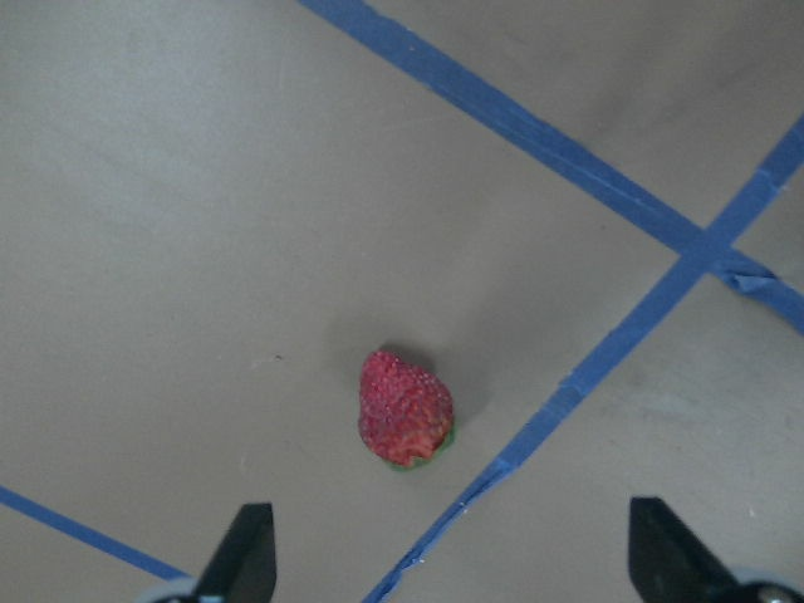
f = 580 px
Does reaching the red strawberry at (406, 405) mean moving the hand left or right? left
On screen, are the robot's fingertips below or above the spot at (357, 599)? above
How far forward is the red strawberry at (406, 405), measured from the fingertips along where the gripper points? 25 mm
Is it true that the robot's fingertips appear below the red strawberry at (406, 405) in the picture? yes
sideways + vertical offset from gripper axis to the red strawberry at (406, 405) left by 12 mm / up by 23 mm
